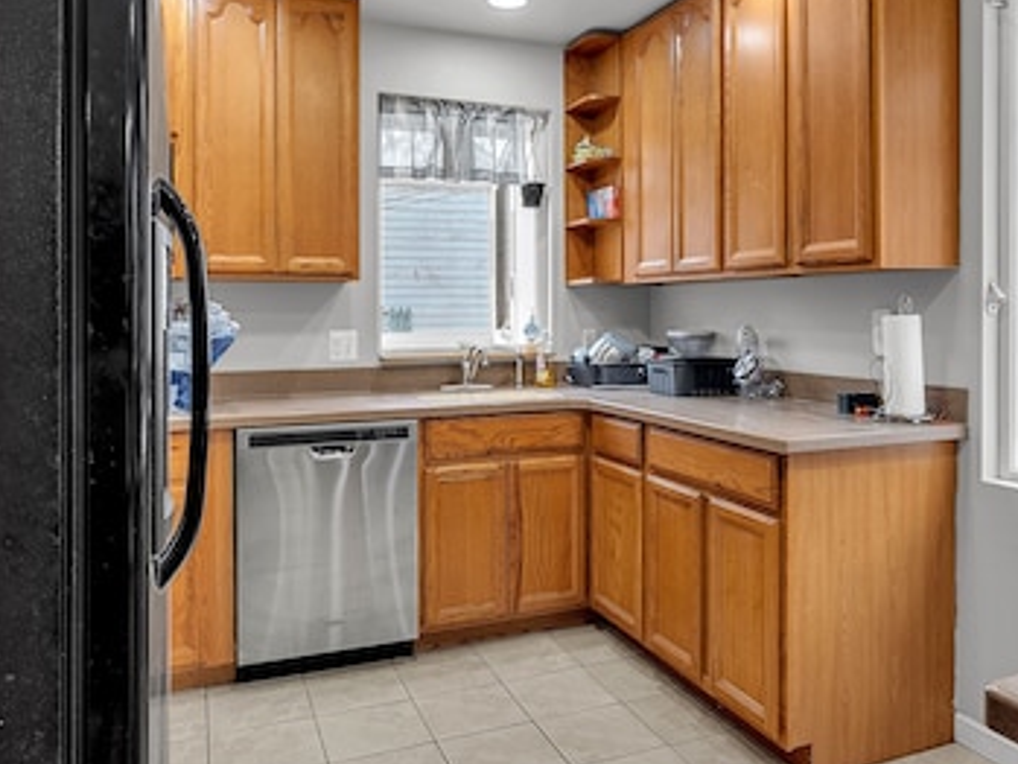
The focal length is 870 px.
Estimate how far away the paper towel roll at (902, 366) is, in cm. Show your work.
Endpoints: (901, 312), (903, 420)
Physical size ≈ 32.4 cm
Size in pixels = √((903 − 901)² + (420 − 312)²) = 108 px
Distance = focal length × physical size ÷ size in pixels = 870 × 32.4 ÷ 108 = 261.0 cm
